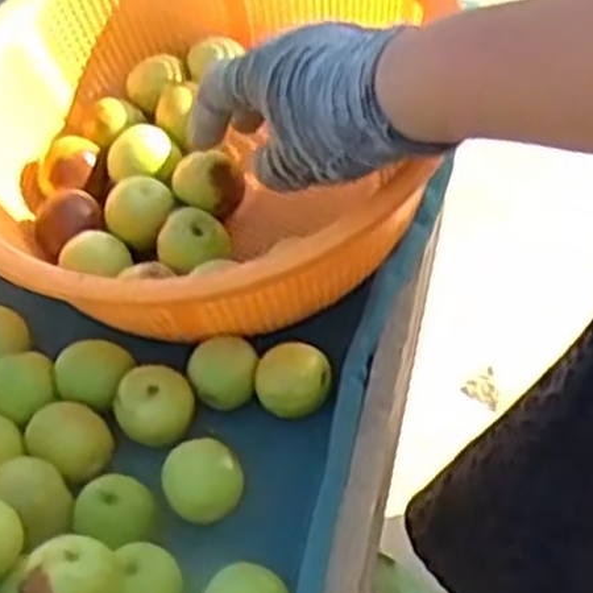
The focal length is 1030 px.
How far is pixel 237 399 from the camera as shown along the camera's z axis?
0.485m

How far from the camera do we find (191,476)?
442mm

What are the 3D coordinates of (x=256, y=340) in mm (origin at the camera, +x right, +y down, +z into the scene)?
(-19, 21, 498)

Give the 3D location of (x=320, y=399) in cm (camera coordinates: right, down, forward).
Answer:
(1.1, 4.8, 47.6)

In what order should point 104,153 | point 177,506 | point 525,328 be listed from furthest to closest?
point 525,328, point 104,153, point 177,506

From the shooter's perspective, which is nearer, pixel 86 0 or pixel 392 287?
pixel 392 287

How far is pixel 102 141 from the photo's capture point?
1.966 feet

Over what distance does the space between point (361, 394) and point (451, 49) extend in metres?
0.163

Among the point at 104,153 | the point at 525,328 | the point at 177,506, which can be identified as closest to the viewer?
the point at 177,506

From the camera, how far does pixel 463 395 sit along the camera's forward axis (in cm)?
96.3

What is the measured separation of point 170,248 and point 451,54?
0.199 metres

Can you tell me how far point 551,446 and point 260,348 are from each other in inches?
5.97

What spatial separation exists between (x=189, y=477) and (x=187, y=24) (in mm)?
303

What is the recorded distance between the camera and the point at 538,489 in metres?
0.521

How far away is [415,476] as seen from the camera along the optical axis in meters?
0.959

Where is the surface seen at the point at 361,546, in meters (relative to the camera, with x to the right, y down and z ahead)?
(0.027, 0.104, 0.423)

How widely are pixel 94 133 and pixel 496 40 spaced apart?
0.291 metres

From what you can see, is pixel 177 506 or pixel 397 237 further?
pixel 397 237

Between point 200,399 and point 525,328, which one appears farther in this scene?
point 525,328

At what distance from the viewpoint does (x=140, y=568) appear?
41.5 centimetres

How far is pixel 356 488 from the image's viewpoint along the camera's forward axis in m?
0.440

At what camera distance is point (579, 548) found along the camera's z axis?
516mm
